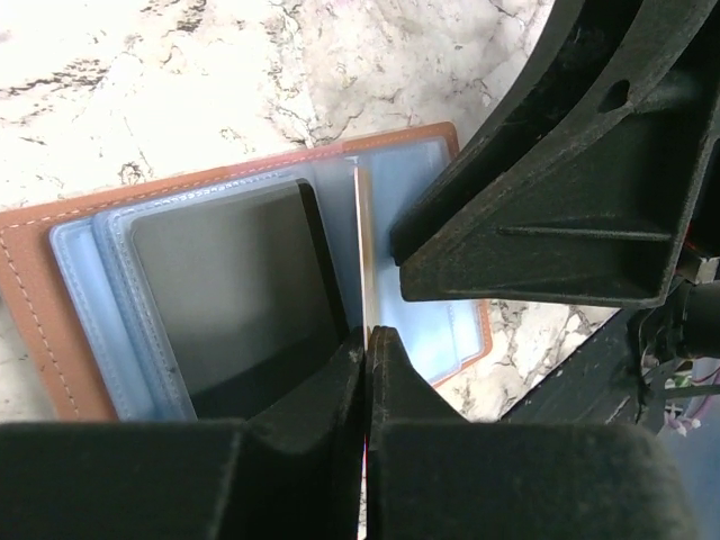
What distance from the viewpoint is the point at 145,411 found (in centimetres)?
12.5

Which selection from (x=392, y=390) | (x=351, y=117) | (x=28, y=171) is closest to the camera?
(x=392, y=390)

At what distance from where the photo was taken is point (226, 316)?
138 millimetres

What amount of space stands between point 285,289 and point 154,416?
0.049 meters

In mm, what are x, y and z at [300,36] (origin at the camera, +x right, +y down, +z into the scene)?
(-18, -74, 156)

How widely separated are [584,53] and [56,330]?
0.165 m

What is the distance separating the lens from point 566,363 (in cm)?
28.2

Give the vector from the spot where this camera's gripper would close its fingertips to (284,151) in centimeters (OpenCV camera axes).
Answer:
(-2.7, -5.7, 0.5)

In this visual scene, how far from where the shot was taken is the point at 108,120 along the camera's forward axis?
0.123m

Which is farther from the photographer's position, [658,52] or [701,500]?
[701,500]

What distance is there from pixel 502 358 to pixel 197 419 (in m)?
0.155

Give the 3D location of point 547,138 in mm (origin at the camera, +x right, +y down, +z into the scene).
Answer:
(52, -37, 133)

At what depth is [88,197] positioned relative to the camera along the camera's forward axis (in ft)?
0.395

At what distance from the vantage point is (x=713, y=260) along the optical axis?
13.6 cm

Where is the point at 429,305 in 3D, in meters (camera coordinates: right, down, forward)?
(0.028, 0.014, 0.191)

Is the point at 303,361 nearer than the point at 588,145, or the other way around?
the point at 588,145

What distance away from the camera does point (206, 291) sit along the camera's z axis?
135mm

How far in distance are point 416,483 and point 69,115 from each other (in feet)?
0.403

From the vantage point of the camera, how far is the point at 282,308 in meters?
0.150

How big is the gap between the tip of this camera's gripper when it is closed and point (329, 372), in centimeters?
4.7

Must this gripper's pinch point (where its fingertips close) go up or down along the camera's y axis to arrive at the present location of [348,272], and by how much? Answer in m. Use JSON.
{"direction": "up", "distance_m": 0.019}

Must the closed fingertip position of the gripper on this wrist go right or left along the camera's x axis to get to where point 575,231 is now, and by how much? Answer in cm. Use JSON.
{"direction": "right", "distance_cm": 6.0}

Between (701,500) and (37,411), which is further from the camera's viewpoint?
(701,500)

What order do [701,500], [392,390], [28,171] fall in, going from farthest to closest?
[701,500], [28,171], [392,390]

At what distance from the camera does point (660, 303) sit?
0.142m

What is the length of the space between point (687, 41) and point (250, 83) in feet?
0.377

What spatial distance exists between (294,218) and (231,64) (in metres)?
0.047
